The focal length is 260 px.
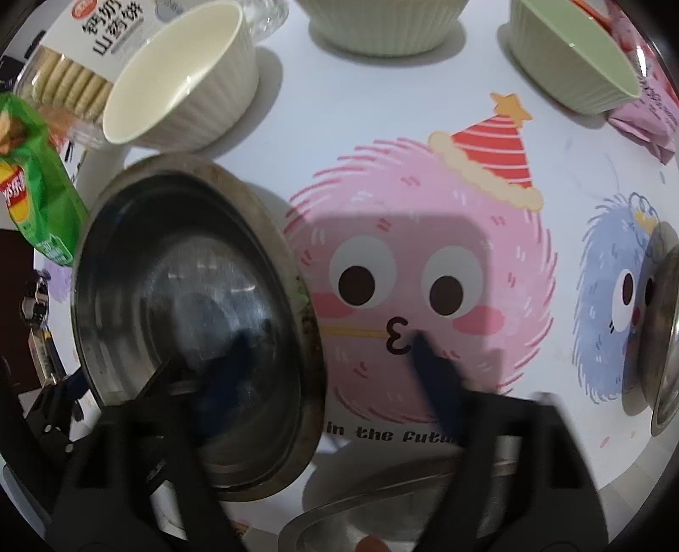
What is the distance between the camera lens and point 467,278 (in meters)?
0.112

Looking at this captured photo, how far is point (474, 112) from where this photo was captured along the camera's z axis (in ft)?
0.363

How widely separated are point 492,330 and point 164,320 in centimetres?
19.2

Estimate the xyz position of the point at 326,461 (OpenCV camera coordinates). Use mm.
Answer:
(-1, 115, 122)

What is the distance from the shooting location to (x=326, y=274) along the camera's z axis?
12.6 centimetres

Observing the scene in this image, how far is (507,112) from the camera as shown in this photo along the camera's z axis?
0.106m

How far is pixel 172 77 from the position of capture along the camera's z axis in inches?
5.30

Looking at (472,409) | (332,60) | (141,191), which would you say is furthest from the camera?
(332,60)

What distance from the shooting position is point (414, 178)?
118 mm

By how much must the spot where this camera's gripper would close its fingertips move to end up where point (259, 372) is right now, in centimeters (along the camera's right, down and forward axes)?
(-3.9, 2.1, 0.1)

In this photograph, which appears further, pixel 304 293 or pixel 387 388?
pixel 387 388

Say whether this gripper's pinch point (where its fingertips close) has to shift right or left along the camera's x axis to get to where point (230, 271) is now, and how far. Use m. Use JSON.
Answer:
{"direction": "left", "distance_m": 0.054}

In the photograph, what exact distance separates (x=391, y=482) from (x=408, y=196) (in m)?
0.164

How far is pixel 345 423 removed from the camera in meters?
0.122

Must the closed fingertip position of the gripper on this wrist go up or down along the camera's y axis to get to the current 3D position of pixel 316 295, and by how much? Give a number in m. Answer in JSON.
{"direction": "up", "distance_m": 0.022}

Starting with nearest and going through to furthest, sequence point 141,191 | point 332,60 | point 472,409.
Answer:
point 472,409, point 141,191, point 332,60

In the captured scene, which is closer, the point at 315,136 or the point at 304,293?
the point at 304,293

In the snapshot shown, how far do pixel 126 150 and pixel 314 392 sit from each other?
0.817 feet

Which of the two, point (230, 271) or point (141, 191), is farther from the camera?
point (230, 271)

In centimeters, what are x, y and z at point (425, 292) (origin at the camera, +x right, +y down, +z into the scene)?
(4.5, 1.2, 11.6)

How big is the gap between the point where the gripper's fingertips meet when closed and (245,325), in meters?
0.046

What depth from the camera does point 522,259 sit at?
10.5cm

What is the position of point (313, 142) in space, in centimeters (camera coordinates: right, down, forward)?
(-0.8, -6.7, 12.9)

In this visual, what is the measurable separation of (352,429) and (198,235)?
135mm

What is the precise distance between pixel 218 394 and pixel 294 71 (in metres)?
0.181

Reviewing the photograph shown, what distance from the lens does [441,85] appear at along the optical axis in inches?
4.51

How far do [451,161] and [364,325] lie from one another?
0.093 m
